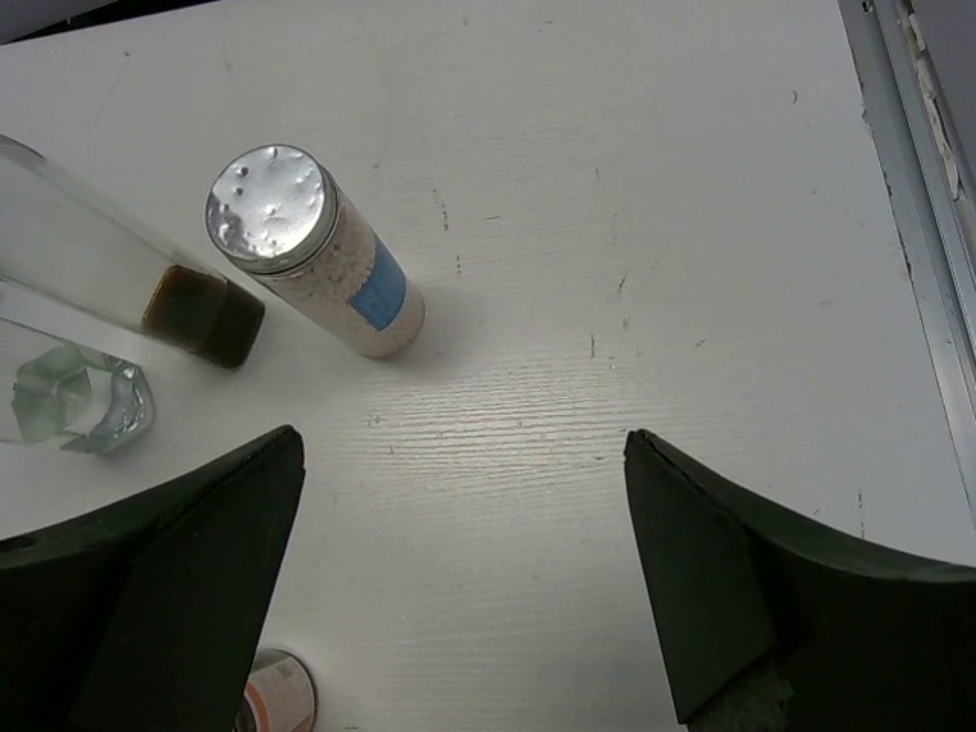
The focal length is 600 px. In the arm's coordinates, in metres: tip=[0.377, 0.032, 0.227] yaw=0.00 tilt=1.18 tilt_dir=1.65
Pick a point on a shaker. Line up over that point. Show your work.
Shaker: pixel (72, 247)
Spot straight below the gripper: (543, 503)
Gap right in the image ≈ -0.201 m
Gap up in the image ≈ 0.104 m
Image right, in the arm's axes = (cos(yaw), sin(yaw)) = (cos(0.00), sin(0.00)) = (1.000, 0.000)
Image up, in the arm's axes = (-sin(yaw), cos(yaw)) = (0.000, 1.000)
Move = gap right * image right + gap up * image up = -0.201 * (1.000, 0.000) + 0.104 * (0.000, 1.000) = (-0.201, 0.104) m
Goal = tip + move = (0.377, 0.032) + (-0.201, 0.104) = (0.176, 0.136) m
Length of the move = sqrt((-0.201)^2 + 0.104^2) = 0.226 m
Lined up before moving (within 0.02 m)? 0.226 >= 0.02, so no
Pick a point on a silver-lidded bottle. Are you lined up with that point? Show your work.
Silver-lidded bottle: pixel (282, 221)
Spot straight below the gripper: (543, 503)
Gap right in the image ≈ -0.095 m
Gap up in the image ≈ 0.106 m
Image right, in the arm's axes = (cos(yaw), sin(yaw)) = (cos(0.00), sin(0.00)) = (1.000, 0.000)
Image up, in the arm's axes = (-sin(yaw), cos(yaw)) = (0.000, 1.000)
Move = gap right * image right + gap up * image up = -0.095 * (1.000, 0.000) + 0.106 * (0.000, 1.000) = (-0.095, 0.106) m
Goal = tip + move = (0.377, 0.032) + (-0.095, 0.106) = (0.282, 0.138) m
Length of the move = sqrt((-0.095)^2 + 0.106^2) = 0.142 m
Lined up (within 0.02 m)? 0.142 >= 0.02, so no
